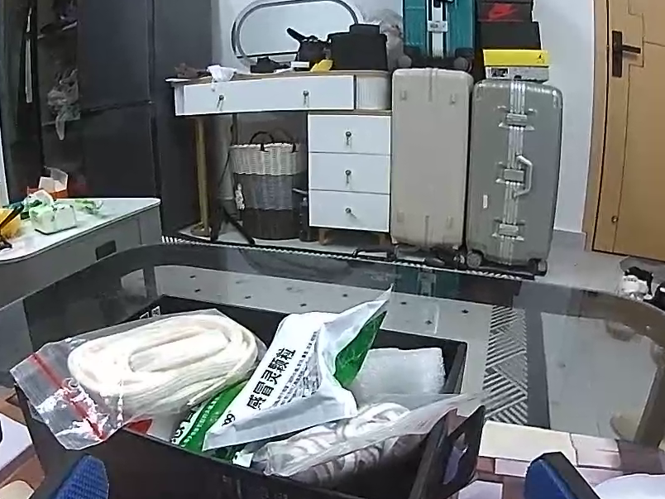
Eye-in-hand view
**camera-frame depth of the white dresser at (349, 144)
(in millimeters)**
1945 mm

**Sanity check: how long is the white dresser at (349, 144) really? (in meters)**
0.47 m

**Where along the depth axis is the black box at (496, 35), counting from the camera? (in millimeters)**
1656 mm

